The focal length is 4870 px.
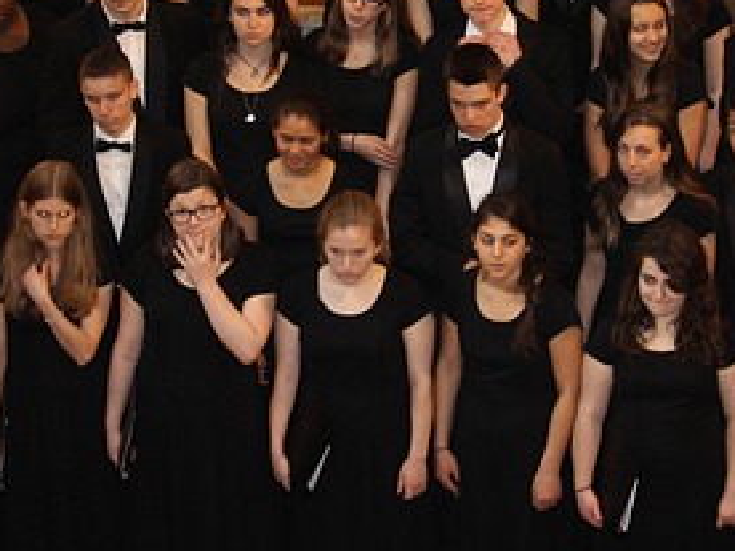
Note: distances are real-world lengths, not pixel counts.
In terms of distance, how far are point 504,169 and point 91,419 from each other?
1226 millimetres

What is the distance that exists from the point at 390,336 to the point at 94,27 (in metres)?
1.75

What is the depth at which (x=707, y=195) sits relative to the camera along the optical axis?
40.0 feet

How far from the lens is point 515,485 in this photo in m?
12.1

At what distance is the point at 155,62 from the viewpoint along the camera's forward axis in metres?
13.3

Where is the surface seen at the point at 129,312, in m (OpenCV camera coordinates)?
(-0.59, 0.09, 12.18)

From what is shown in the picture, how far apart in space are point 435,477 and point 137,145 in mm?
1173

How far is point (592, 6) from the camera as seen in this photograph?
541 inches

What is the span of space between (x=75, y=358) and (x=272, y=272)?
58cm

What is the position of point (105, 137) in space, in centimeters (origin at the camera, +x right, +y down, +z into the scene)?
(-68, -36, 1256)

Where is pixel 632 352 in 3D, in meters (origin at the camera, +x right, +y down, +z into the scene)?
(0.63, 0.18, 11.67)

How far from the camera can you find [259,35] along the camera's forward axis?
12.8 metres

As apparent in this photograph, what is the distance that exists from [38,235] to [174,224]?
0.40 m

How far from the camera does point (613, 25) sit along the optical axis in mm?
12829

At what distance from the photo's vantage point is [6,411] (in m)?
12.5

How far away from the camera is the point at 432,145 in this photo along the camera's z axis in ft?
41.1

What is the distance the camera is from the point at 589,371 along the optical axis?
1179 cm

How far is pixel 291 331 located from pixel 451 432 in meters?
0.48
